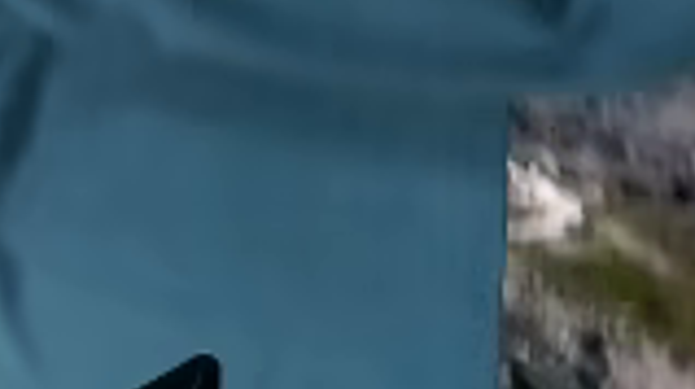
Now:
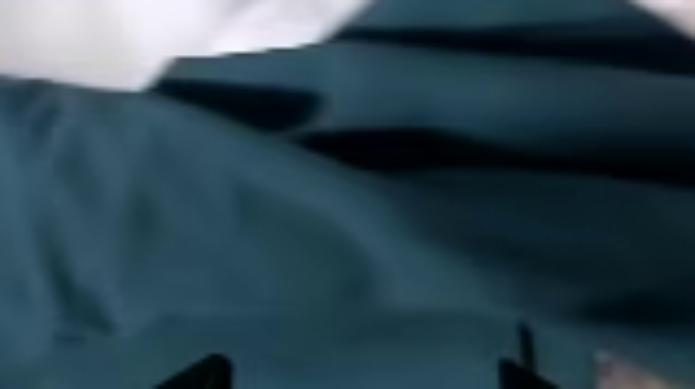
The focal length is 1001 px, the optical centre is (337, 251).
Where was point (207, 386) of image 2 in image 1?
on the gripper
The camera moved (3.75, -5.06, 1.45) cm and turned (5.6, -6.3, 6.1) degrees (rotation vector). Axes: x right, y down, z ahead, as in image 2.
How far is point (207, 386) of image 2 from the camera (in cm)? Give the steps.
In image 1: it moves with the camera, so can't triangulate
Estimated depth ~ 18.4 cm
